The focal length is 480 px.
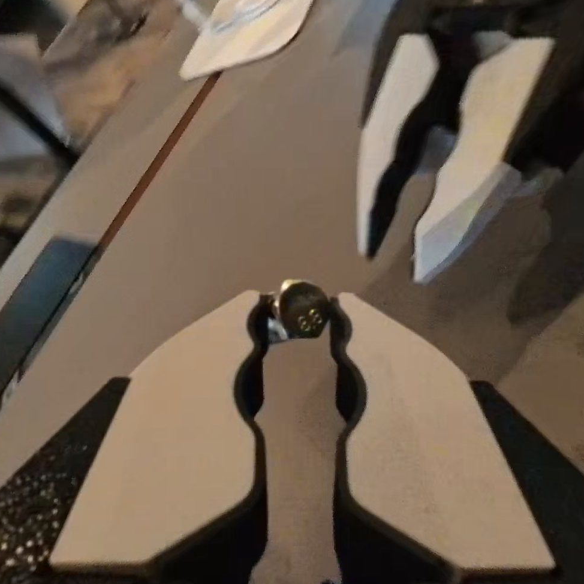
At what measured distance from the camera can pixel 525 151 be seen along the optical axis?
17.4 centimetres

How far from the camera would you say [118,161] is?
1.876 ft

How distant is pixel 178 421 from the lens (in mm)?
83

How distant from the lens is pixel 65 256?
0.515m

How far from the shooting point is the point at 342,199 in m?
0.358

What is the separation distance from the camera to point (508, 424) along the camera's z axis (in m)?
0.083

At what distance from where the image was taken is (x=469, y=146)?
184 mm

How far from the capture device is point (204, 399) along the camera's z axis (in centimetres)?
8.9

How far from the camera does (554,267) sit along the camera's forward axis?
0.829 ft

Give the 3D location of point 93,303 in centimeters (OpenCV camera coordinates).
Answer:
(-18.1, 1.3, 44.5)
